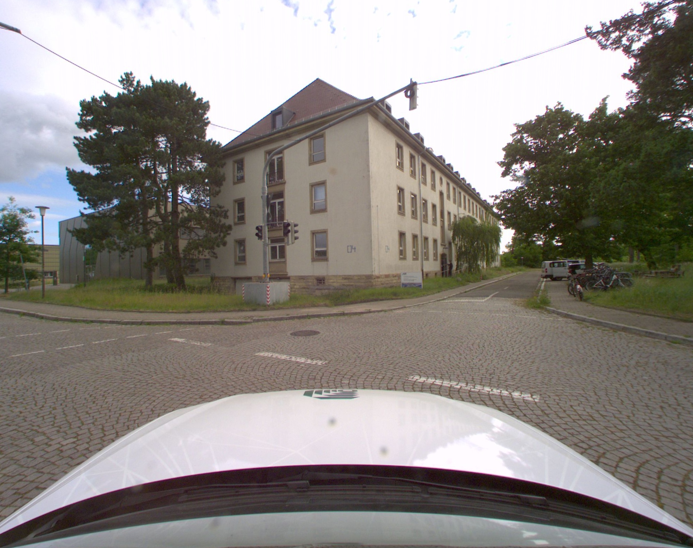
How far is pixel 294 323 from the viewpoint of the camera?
31.9 feet

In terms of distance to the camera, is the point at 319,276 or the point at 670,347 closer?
the point at 670,347

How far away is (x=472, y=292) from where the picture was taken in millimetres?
20241

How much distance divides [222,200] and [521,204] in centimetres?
2471

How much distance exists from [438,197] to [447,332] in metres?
29.4

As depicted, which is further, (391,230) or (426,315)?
(391,230)

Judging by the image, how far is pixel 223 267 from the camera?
1147 inches

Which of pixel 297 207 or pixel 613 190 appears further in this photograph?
pixel 297 207

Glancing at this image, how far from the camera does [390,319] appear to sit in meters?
10.1

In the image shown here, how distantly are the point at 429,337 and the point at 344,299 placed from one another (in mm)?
12462

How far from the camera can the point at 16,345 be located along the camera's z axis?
22.8 feet

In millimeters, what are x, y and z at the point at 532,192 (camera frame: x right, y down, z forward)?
(13631, -5956, 25079)

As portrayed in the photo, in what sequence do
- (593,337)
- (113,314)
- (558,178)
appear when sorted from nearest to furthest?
(593,337) → (113,314) → (558,178)

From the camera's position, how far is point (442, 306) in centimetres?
1324

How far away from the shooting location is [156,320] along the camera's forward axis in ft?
36.0

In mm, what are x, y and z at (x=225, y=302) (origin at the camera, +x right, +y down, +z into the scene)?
(-5008, 1142, 13262)

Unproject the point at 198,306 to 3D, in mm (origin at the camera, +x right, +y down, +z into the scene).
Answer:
(-5991, 1276, 12955)

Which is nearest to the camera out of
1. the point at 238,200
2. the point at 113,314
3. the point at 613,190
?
the point at 613,190

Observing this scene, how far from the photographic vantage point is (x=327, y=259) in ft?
76.4

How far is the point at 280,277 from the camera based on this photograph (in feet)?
84.2

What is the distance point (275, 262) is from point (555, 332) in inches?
818

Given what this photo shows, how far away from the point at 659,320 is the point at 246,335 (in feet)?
33.7

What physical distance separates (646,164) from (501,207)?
16.6 meters
